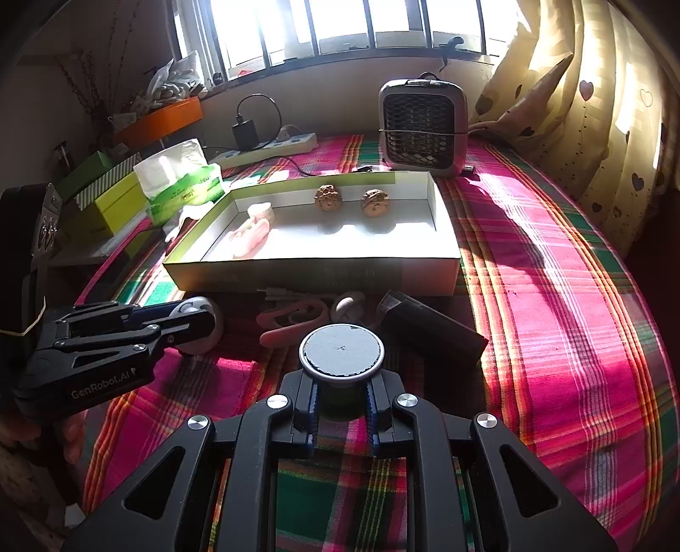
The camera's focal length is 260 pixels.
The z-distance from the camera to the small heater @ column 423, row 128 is 270 mm.
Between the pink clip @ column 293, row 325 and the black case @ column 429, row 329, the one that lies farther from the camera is the pink clip.
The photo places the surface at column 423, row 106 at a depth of 253 mm.
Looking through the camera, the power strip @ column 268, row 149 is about 479 mm away.
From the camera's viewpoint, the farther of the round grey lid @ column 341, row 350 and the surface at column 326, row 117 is the surface at column 326, row 117.
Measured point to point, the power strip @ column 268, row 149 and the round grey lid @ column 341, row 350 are 509 mm apart.
